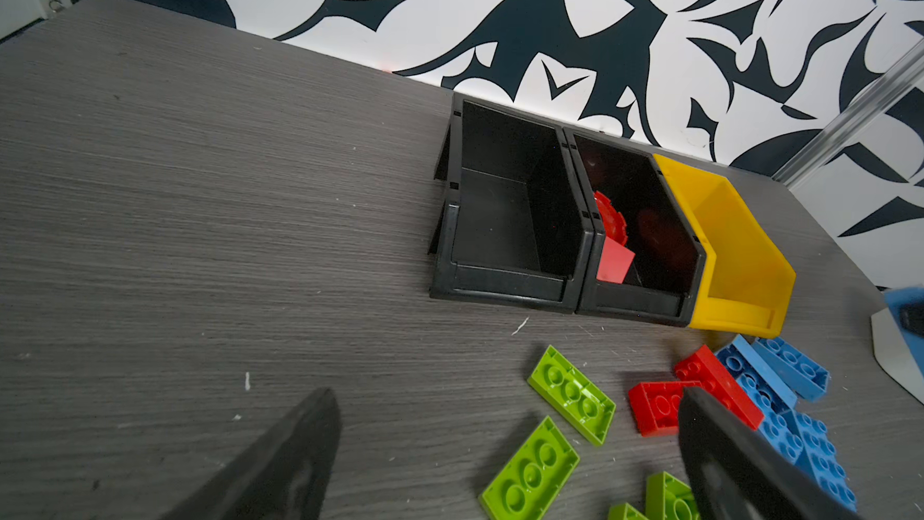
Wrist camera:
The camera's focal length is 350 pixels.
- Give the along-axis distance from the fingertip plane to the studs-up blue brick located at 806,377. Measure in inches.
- Roughly 6.8 inches.
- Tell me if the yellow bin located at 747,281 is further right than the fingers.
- Yes.
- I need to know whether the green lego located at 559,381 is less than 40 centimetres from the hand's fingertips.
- Yes.
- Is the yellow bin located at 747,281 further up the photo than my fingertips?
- Yes.
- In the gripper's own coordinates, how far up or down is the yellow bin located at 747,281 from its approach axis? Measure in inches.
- Down 6.2 inches.
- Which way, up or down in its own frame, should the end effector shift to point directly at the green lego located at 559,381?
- Down.
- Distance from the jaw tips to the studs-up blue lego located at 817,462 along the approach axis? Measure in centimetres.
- Roughly 11.0 centimetres.
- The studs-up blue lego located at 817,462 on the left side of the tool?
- No.
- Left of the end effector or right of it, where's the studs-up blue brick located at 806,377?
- Right.
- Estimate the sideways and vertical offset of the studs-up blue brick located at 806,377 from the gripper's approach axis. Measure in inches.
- Right 11.8 inches, then down 8.0 inches.
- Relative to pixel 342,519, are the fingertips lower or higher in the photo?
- Higher.
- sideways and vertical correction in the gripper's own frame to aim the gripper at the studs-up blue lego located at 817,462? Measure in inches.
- Right 10.4 inches, then down 8.7 inches.
